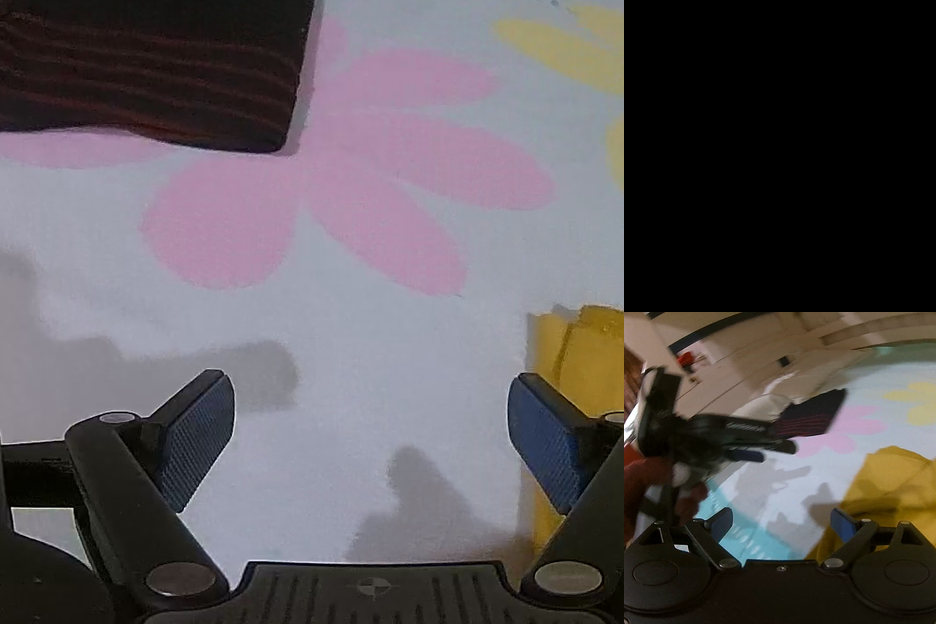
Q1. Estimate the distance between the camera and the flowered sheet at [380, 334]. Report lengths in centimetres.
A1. 25.8cm.

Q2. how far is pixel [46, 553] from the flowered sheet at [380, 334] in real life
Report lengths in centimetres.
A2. 19.8cm.

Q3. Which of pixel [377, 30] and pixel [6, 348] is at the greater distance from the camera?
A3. Pixel [377, 30].

